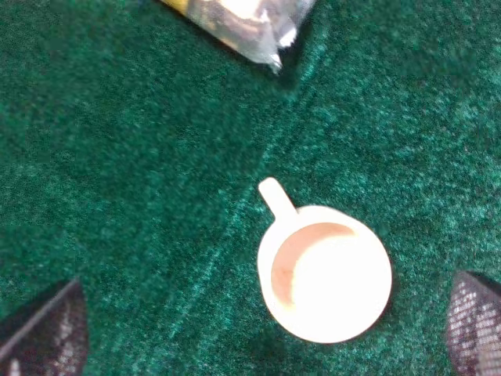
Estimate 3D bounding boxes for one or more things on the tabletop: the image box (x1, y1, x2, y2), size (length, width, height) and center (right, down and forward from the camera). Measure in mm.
white mug: [258, 178, 392, 343], [65, 54, 40], [31, 31, 219] mm

